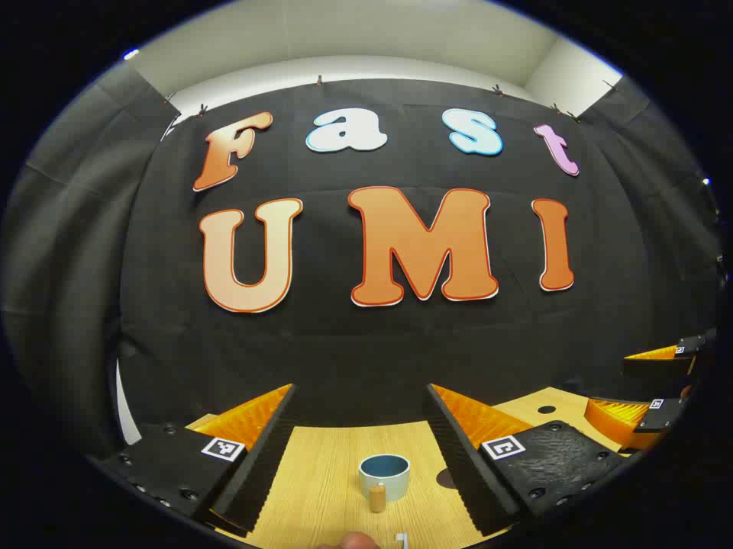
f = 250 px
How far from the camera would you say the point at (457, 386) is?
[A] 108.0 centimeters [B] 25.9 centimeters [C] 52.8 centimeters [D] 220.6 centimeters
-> C
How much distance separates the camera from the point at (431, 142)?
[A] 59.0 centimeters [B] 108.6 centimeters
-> A
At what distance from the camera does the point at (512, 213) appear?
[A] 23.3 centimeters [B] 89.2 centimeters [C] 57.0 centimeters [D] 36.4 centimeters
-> C
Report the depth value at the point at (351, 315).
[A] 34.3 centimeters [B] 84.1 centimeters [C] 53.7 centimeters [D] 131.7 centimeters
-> C
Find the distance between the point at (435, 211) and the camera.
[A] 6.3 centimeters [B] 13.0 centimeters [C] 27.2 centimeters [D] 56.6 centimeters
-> D
